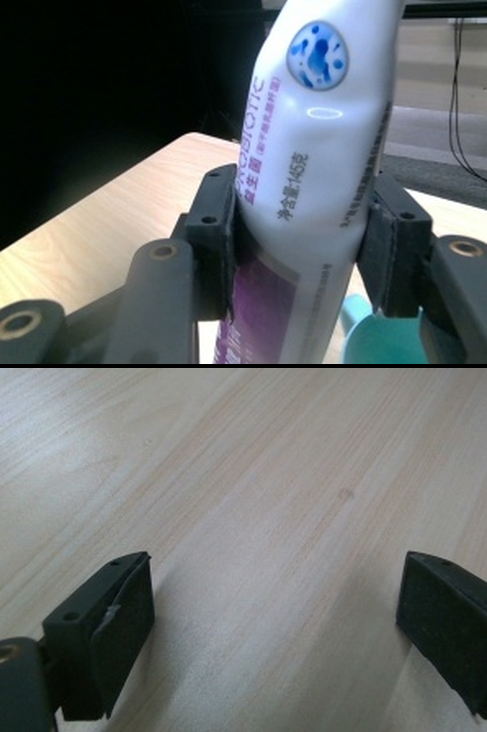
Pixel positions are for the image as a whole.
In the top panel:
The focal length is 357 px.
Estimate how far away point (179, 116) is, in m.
1.56
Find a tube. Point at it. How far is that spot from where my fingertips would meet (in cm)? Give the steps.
Where the fingertips would meet: at (288, 192), depth ≈ 11.2 cm
Tube: at (307, 178), depth ≈ 7.5 cm
Ahead = object depth − fingertip depth = 7.5 − 11.2 = -3.7 cm
Right of the fingertips ≈ 0.1 cm
Down from the fingertips ≈ -0.5 cm
Distance = √(ahead² + right² + down²) = √((-3.7)² + 0.1² + (-0.5)²) = 3.7 cm
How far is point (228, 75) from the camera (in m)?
1.54
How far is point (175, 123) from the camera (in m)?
1.56
